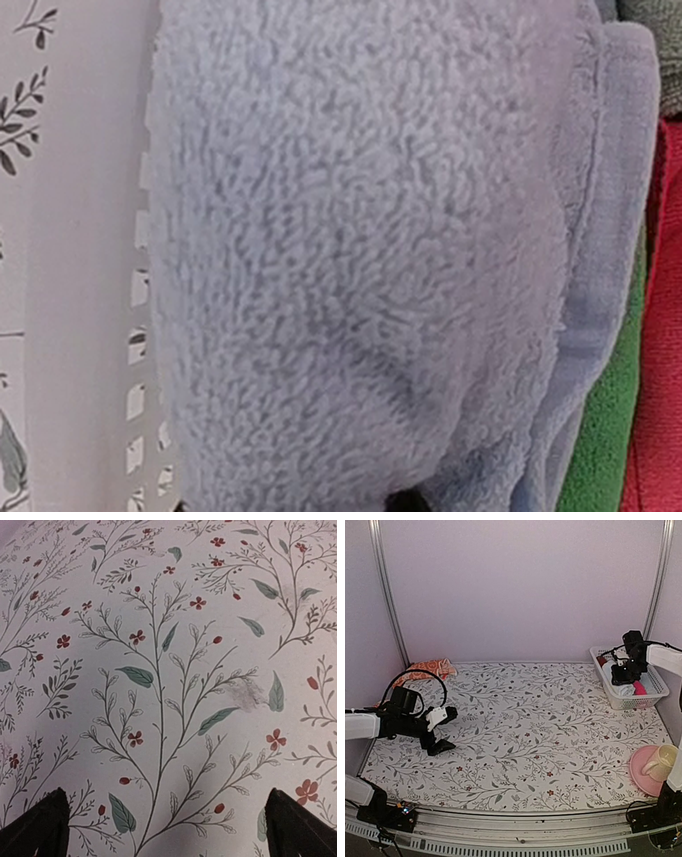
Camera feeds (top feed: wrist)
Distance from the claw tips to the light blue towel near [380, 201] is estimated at 5.7 centimetres.
